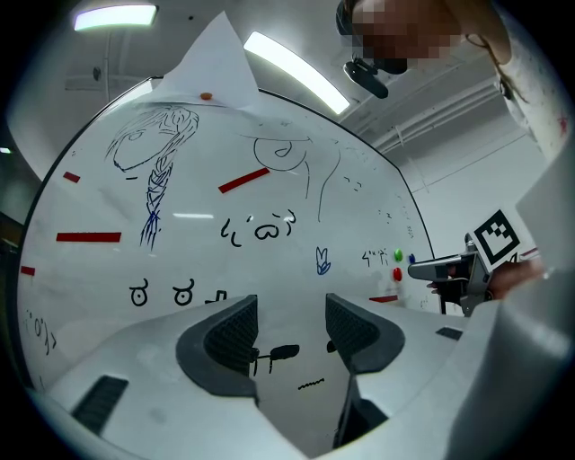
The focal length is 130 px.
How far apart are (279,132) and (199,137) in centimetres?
15.7

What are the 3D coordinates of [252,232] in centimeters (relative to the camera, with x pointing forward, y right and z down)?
(14.9, -4.2, 0.3)

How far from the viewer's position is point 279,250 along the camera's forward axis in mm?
156

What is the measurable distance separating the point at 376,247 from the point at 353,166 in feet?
0.73

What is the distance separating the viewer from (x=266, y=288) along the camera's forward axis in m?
0.13

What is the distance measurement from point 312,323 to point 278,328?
0.134 feet

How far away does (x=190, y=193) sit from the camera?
133 mm

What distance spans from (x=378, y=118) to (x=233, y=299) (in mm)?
2791

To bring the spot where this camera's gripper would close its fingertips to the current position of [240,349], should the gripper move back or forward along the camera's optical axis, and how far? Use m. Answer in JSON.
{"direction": "back", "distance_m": 0.030}

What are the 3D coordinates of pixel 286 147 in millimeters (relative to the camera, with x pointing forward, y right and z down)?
(233, -6, -155)

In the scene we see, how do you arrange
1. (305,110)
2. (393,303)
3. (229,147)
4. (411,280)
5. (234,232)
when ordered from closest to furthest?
(234,232), (229,147), (393,303), (411,280), (305,110)

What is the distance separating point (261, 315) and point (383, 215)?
34.3 centimetres

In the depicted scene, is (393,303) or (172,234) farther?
(393,303)

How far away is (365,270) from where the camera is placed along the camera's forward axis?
0.20 metres

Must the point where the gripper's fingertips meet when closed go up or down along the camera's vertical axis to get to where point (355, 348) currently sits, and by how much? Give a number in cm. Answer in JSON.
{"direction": "down", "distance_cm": 2.6}

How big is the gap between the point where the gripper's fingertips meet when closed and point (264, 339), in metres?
0.07

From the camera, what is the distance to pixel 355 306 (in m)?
0.08

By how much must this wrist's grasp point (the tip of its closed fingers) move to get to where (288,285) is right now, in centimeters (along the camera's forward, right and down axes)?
(3.5, -0.8, 0.9)

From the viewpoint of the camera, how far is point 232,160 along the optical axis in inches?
6.83

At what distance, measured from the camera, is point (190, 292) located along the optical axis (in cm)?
10.2

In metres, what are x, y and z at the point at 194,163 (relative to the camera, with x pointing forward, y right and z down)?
(0.147, -0.125, -0.088)

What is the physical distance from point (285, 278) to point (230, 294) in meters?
0.06

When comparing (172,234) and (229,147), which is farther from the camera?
(229,147)

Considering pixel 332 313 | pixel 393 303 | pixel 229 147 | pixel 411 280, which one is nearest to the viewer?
pixel 332 313

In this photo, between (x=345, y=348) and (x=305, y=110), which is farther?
(x=305, y=110)

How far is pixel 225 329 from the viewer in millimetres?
68

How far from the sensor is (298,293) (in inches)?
5.75
